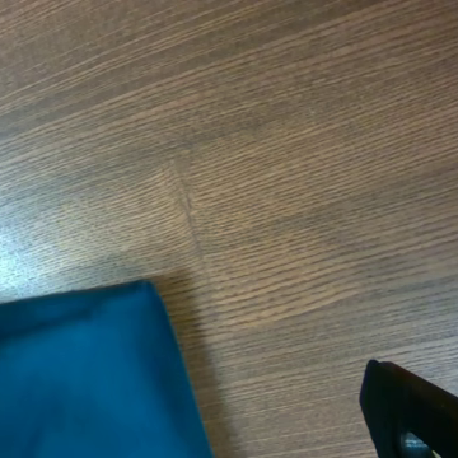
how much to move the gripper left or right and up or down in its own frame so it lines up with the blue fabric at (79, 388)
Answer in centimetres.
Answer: 5 cm to the left; 10 cm down
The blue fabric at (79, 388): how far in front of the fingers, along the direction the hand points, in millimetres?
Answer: 98 mm
